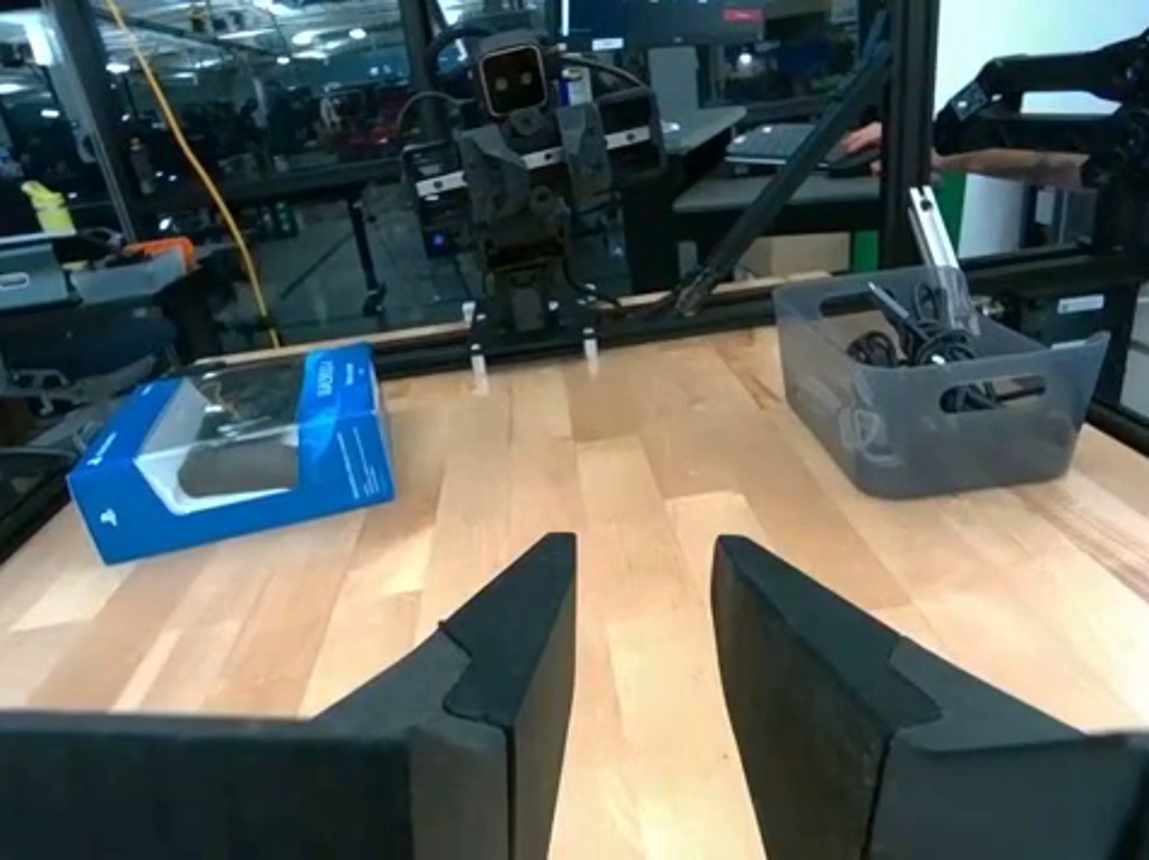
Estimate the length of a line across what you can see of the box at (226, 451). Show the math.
Actual size: about 19.1 cm
Edges: (71, 486), (384, 417)
Size in pixels = sqrt((384 - 71)^2 + (486 - 417)^2) = 321 px
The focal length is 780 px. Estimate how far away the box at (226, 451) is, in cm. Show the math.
Distance from the camera = focal length * actual size / size in pixels = 780 * 19.1 / 321 = 46.4 cm
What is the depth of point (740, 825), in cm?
26.8
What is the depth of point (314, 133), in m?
3.32
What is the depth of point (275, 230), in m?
3.45
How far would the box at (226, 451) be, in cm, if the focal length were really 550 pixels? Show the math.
Distance from the camera = focal length * actual size / size in pixels = 550 * 19.1 / 321 = 32.7 cm
